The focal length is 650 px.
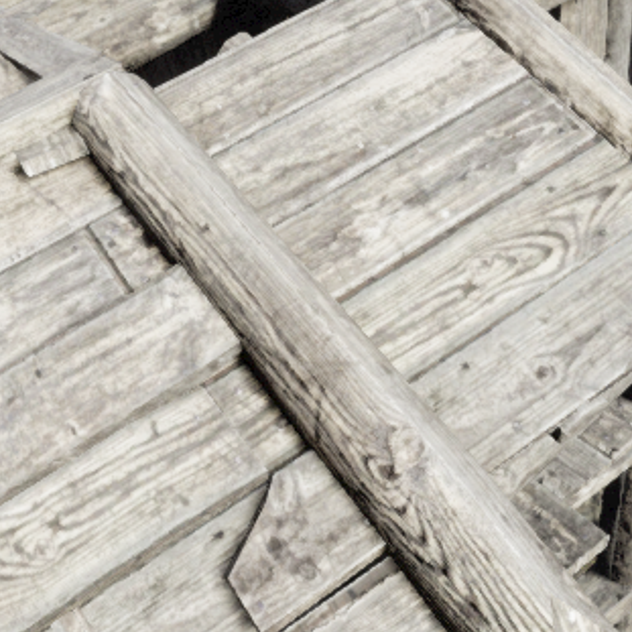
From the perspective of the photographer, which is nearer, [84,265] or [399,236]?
[84,265]

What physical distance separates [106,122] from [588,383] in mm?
2825

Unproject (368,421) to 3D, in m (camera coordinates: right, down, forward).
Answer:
(0.22, 0.48, 2.91)

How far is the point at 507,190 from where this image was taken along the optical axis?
394 cm

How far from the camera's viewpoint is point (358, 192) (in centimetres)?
383

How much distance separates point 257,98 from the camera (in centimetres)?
404

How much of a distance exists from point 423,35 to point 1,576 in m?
3.95

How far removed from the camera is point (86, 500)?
2.85m

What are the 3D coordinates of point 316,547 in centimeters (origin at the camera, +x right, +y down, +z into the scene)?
(-1, 105, 289)

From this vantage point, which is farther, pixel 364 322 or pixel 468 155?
pixel 468 155

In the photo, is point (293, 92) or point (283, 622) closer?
point (283, 622)

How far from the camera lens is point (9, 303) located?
10.8 feet

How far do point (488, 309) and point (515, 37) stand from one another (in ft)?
6.09

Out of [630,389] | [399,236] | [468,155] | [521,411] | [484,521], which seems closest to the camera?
[484,521]

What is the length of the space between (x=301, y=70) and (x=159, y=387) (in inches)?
88.2

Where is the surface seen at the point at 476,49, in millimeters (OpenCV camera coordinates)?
(950, -1626, 4362)

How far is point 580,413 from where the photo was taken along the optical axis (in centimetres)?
342

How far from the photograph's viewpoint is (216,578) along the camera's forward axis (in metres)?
2.86

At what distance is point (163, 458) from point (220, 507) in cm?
35

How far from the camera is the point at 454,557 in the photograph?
272 cm

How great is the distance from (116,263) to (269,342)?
1.03m

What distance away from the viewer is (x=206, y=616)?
2.78m

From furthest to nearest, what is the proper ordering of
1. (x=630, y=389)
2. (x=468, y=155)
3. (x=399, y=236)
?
1. (x=630, y=389)
2. (x=468, y=155)
3. (x=399, y=236)
